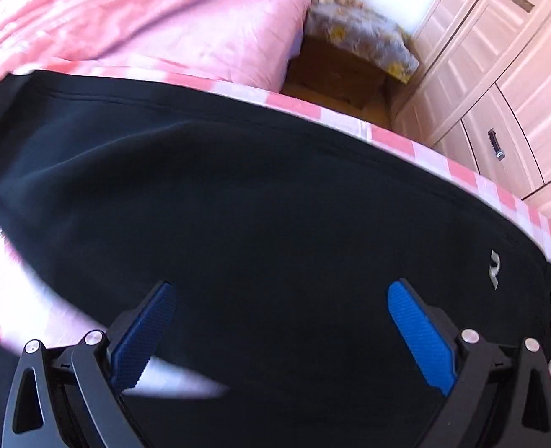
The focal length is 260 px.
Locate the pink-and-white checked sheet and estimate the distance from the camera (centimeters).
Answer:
(464, 173), 27.2 centimeters

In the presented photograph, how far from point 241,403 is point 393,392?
0.117 m

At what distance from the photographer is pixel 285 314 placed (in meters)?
0.174

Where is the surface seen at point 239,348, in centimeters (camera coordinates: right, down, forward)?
(-2.4, 8.4, 16.0)

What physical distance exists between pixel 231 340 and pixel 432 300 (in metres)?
0.173

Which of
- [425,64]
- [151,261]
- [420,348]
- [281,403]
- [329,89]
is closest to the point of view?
[420,348]

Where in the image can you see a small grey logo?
[494, 270]

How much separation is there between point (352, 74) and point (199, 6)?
83.2cm

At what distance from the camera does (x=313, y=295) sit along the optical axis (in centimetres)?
18.3

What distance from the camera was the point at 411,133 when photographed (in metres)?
1.032

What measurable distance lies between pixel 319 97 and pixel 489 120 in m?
0.867

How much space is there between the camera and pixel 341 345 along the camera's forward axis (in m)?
0.172

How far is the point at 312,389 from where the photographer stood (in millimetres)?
153

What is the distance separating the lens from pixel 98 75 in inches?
8.75

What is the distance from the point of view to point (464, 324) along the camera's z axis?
190 mm

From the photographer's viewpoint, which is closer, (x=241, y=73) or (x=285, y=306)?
(x=285, y=306)

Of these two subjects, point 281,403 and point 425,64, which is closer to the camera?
point 281,403

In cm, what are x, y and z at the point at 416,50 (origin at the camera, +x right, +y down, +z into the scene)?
(75.3, -92.3, 100.0)

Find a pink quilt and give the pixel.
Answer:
(149,5)

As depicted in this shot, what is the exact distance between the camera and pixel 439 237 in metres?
0.216
